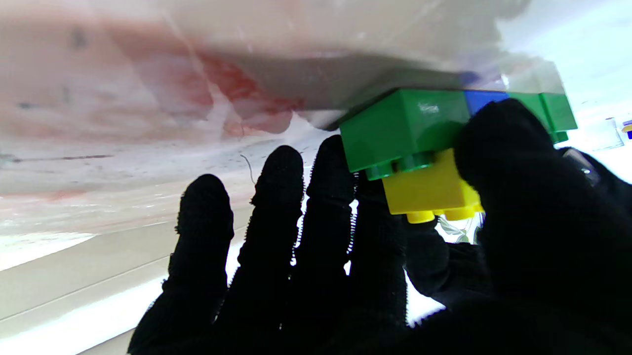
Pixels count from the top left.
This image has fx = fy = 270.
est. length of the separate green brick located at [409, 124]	4.1 centimetres
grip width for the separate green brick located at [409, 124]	2.2 centimetres
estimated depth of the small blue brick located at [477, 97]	9.2 centimetres
